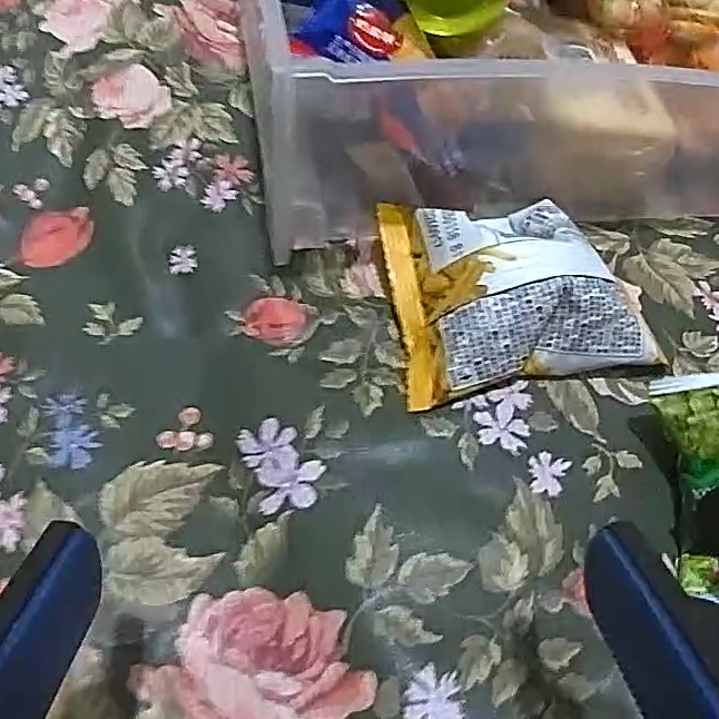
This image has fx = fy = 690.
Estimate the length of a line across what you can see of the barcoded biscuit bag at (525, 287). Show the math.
True size ≈ 6.6 cm
Edges: (394, 309), (612, 273)
Size in pixels = sqrt((612 - 394)^2 + (309 - 273)^2) = 221 px
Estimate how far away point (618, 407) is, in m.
0.19
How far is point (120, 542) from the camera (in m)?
0.17
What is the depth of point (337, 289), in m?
0.22
